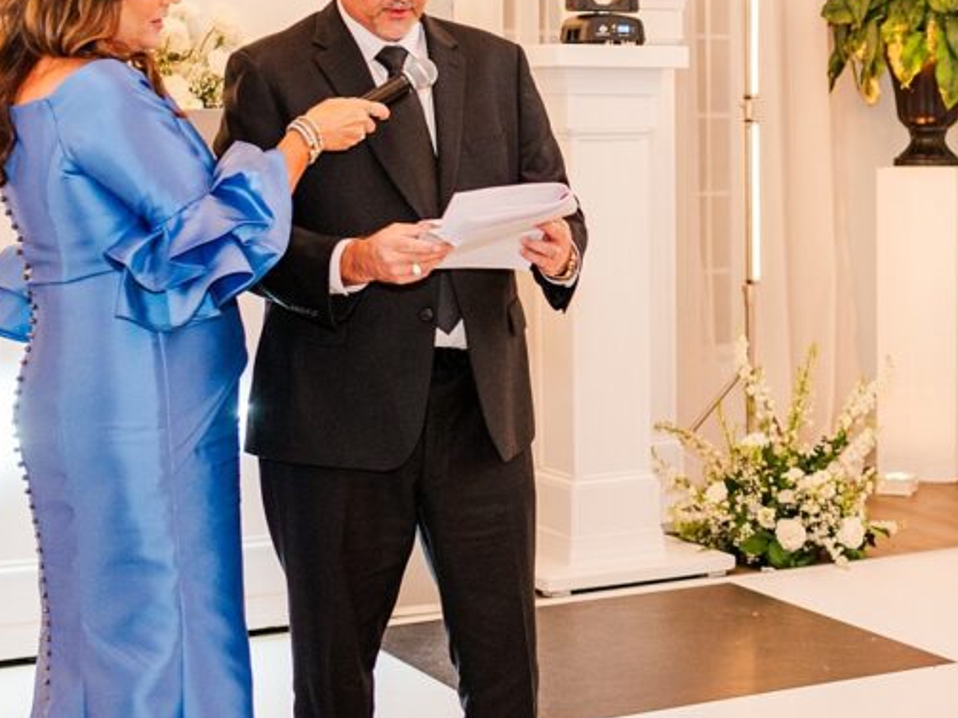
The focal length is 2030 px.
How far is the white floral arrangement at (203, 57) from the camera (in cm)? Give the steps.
Opposite edges: (211, 17), (182, 108)
Actual size ≈ 26.7 cm
Size in pixels = √((211 − 182)² + (108 − 17)²) = 96 px
Distance from the camera = focal length × actual size / size in pixels = 2030 × 26.7 / 96 = 564.6 cm
